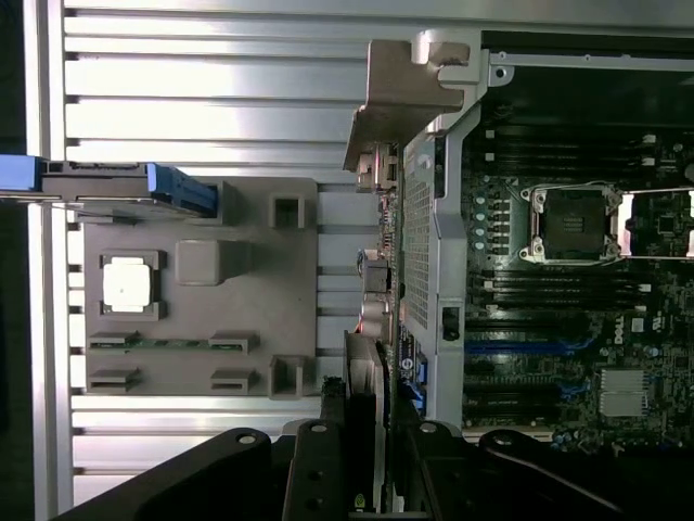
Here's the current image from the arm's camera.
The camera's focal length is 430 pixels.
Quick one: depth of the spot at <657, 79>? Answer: 26.6 centimeters
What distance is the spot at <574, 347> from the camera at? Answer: 39.9 centimeters
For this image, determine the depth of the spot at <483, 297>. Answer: 39.1 centimeters
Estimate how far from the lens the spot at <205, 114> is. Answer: 40.3 centimeters
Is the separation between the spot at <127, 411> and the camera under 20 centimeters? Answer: Nope
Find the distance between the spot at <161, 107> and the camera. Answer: 40.2 centimeters
